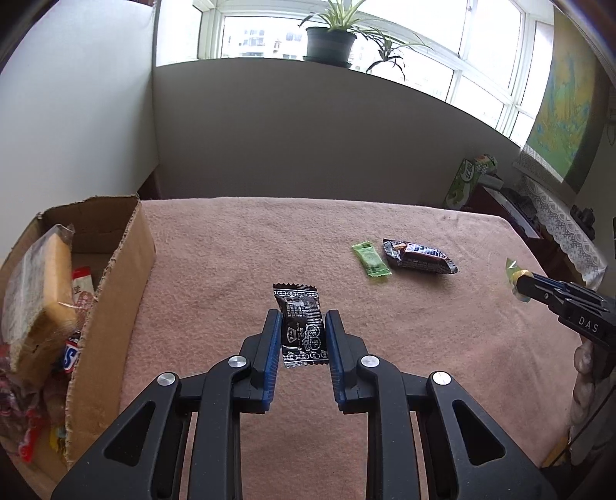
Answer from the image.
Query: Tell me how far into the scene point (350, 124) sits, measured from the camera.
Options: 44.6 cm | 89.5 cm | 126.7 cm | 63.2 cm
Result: 63.2 cm
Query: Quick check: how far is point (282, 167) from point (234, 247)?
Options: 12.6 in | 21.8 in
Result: 21.8 in
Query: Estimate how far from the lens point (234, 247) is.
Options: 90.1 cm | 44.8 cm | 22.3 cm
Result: 22.3 cm
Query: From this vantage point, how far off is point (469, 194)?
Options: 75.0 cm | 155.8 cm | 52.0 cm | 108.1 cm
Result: 75.0 cm
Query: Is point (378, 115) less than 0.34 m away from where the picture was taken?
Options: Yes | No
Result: No
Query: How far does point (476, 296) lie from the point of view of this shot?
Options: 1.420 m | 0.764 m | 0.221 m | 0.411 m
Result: 0.221 m
